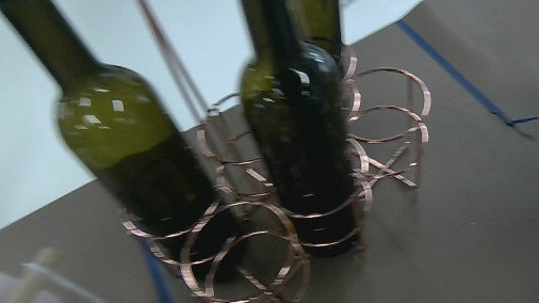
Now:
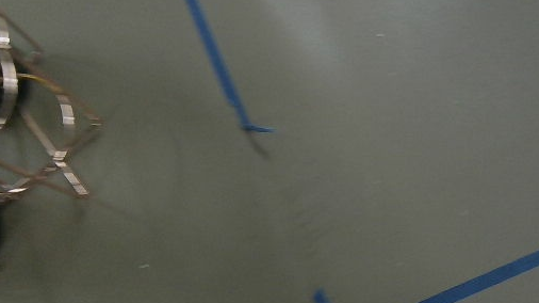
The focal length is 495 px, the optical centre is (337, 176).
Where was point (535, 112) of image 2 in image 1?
out of view
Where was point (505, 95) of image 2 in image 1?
out of view
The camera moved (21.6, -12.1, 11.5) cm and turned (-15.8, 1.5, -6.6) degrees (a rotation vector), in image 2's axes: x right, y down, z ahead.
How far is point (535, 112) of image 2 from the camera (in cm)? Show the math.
In image 1: out of view, so can't triangulate
Estimated depth ≈ 39.7 cm
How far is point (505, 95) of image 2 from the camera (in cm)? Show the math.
In image 1: out of view, so can't triangulate
Estimated depth ≈ 40.3 cm
